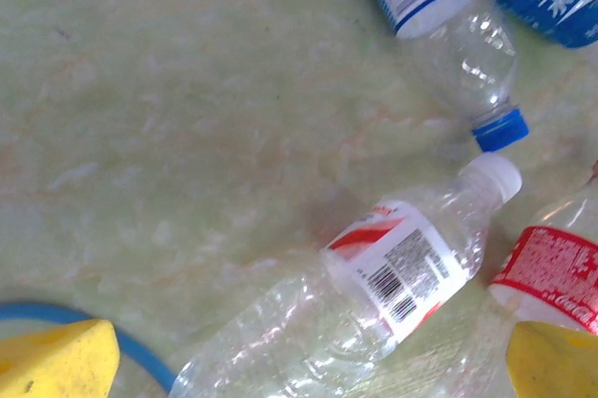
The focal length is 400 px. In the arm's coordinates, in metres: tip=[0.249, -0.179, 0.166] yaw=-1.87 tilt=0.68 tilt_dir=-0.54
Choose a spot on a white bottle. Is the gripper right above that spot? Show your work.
White bottle: at (314, 336)
Going straight down, the gripper lands at: (265, 277)
Error right in the picture ≈ 0.020 m
Error up in the picture ≈ -0.024 m
Picture right, in the arm's axes = (cos(yaw), sin(yaw)) = (cos(-1.87), sin(-1.87)) = (-0.295, -0.956)
Picture up, in the arm's axes = (-sin(yaw), cos(yaw)) = (0.956, -0.295)
Move = error right × picture right + error up × picture up = 0.020 × (-0.295, -0.956) + (-0.024) × (0.956, -0.295) = (-0.029, -0.012) m
Goal = tip + move = (0.249, -0.179) + (-0.029, -0.012) = (0.220, -0.191) m
Distance to move = √((-0.029)² + (-0.012)²) = 0.031 m
Lined up (within 0.02 m)? 0.031 ≥ 0.02, so no
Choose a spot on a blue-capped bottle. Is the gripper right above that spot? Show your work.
Blue-capped bottle: at (449, 23)
Going straight down, the gripper lands at: (265, 277)
Error right in the picture ≈ 0.098 m
Error up in the picture ≈ 0.148 m
Picture right, in the arm's axes = (cos(yaw), sin(yaw)) = (cos(-1.87), sin(-1.87)) = (-0.295, -0.956)
Picture up, in the arm's axes = (-sin(yaw), cos(yaw)) = (0.956, -0.295)
Move = error right × picture right + error up × picture up = 0.098 × (-0.295, -0.956) + 0.148 × (0.956, -0.295) = (0.113, -0.137) m
Goal = tip + move = (0.249, -0.179) + (0.113, -0.137) = (0.362, -0.316) m
Distance to move = √(0.113² + (-0.137)²) = 0.178 m
Lined up (within 0.02 m)? 0.178 ≥ 0.02, so no
